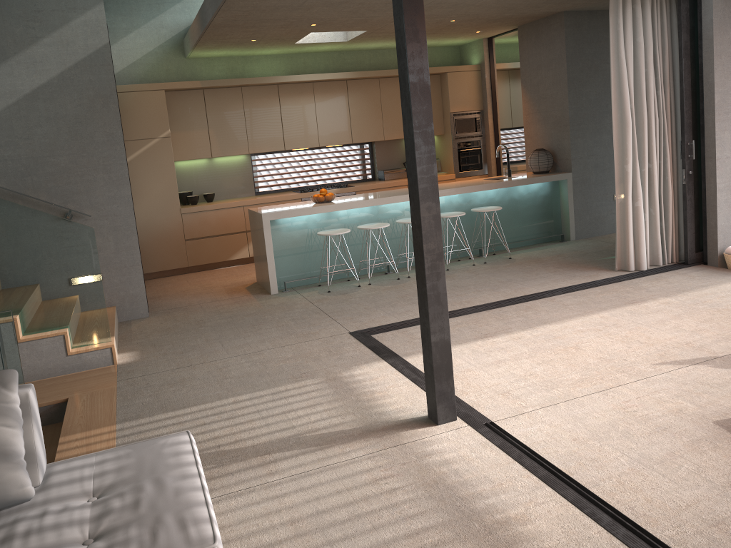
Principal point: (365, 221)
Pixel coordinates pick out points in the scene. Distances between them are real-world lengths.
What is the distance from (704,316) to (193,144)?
6525 mm

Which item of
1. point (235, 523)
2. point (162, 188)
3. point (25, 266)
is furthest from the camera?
point (162, 188)

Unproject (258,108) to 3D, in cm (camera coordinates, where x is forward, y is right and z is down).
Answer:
(897, -152, -160)

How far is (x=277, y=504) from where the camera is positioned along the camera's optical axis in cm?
289

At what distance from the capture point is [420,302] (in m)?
3.51

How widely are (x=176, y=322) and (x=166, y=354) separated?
3.34 ft

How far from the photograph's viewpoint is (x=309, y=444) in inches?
135

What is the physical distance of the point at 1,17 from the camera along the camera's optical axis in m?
5.79

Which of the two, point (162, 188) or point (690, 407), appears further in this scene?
point (162, 188)

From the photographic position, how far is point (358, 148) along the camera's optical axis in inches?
399

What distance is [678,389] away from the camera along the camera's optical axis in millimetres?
3709

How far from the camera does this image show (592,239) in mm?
8309

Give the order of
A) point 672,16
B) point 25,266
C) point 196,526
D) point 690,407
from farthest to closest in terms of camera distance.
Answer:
point 672,16 > point 25,266 > point 690,407 > point 196,526

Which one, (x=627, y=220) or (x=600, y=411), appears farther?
(x=627, y=220)

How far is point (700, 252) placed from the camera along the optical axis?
656cm

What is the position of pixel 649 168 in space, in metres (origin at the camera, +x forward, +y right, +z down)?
(6.43, 2.90, -0.54)

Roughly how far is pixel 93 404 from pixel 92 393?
0.23 m

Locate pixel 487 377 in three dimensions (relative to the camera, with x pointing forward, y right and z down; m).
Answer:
(4.15, 0.80, 1.03)

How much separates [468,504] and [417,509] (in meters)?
0.23

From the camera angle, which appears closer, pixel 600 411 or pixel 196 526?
pixel 196 526

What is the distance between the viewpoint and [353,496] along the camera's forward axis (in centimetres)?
289

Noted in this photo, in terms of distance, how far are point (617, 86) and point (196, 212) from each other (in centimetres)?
546

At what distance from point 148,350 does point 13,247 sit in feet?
4.43
